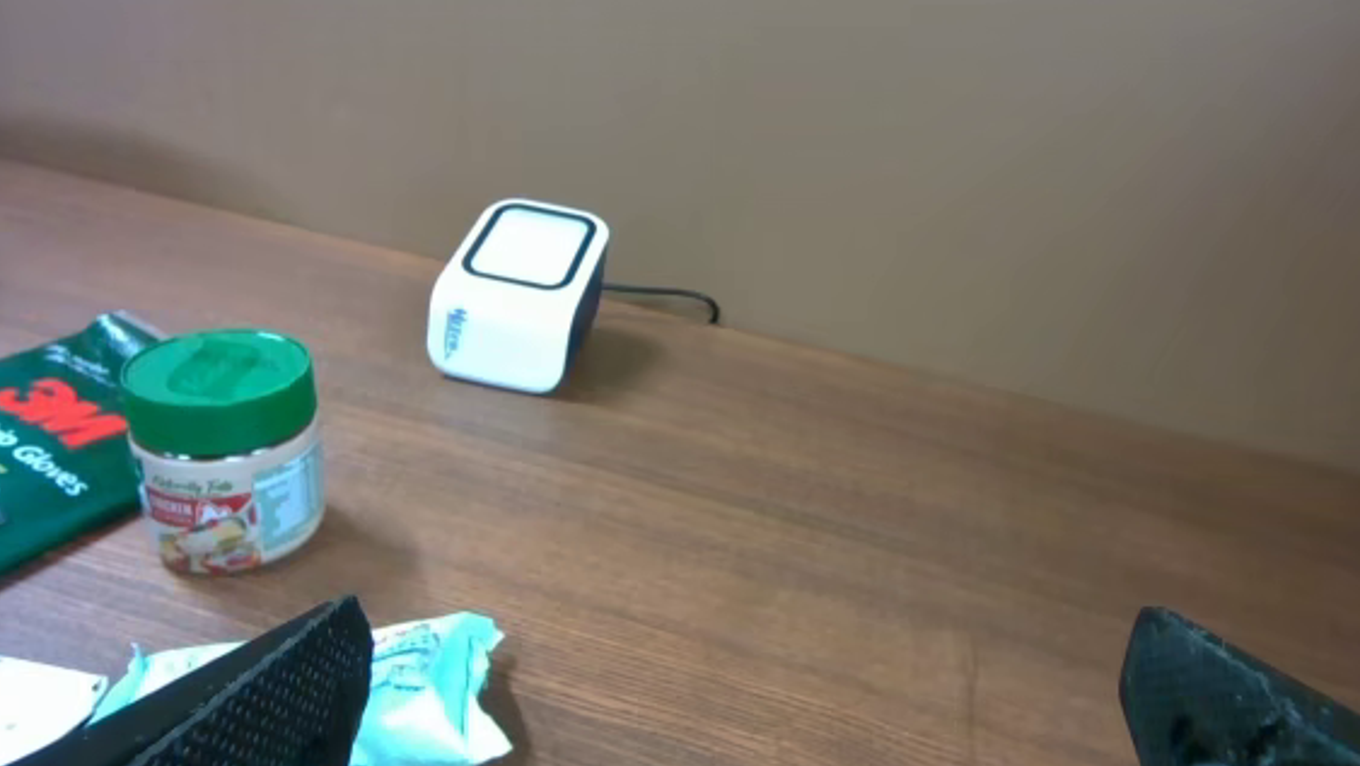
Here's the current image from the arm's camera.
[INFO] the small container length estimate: 10 centimeters
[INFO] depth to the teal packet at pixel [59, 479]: 33 centimeters
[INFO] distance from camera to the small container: 30 centimeters
